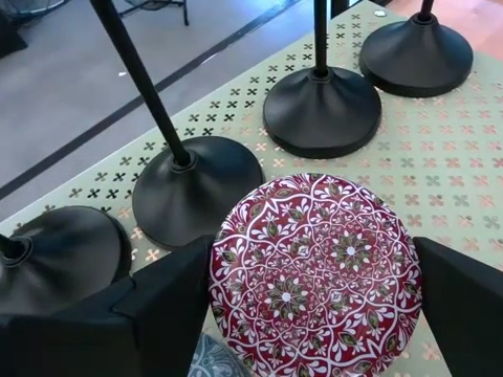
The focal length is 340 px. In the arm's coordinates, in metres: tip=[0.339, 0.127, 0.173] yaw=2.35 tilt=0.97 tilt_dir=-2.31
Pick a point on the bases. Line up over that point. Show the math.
Bases: at (322, 105)
Going straight down, the gripper lands at: (312, 250)
Offset right in the picture: about 0.010 m
Offset up in the picture: about 0.094 m
Picture right, in the arm's axes = (cos(yaw), sin(yaw)) = (cos(2.35), sin(2.35)) = (-0.703, 0.711)
Picture up, in the arm's axes = (-sin(yaw), cos(yaw)) = (-0.711, -0.703)
Move = offset right * picture right + offset up * picture up = 0.010 * (-0.703, 0.711) + 0.094 * (-0.711, -0.703) = (-0.074, -0.059) m
Target = tip + move = (0.339, 0.127) + (-0.074, -0.059) = (0.265, 0.068) m
Distance to move = sqrt((-0.074)^2 + (-0.059)^2) = 0.095 m
Lined up to begin with (within 0.02 m)? 0.095 >= 0.02, so no
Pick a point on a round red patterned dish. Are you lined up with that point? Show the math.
Round red patterned dish: at (314, 276)
Going straight down, the gripper lands at: (312, 250)
Offset right in the picture: about 0.000 m
Offset up in the picture: about -0.014 m
Picture right, in the arm's axes = (cos(yaw), sin(yaw)) = (cos(2.35), sin(2.35)) = (-0.703, 0.711)
Picture up, in the arm's axes = (-sin(yaw), cos(yaw)) = (-0.711, -0.703)
Move = offset right * picture right + offset up * picture up = 0.000 * (-0.703, 0.711) + (-0.014) * (-0.711, -0.703) = (0.010, 0.010) m
Target = tip + move = (0.339, 0.127) + (0.010, 0.010) = (0.349, 0.137) m
Distance to move = sqrt(0.010^2 + 0.010^2) = 0.014 m
Lined up (within 0.02 m)? 0.014 < 0.02, so yes
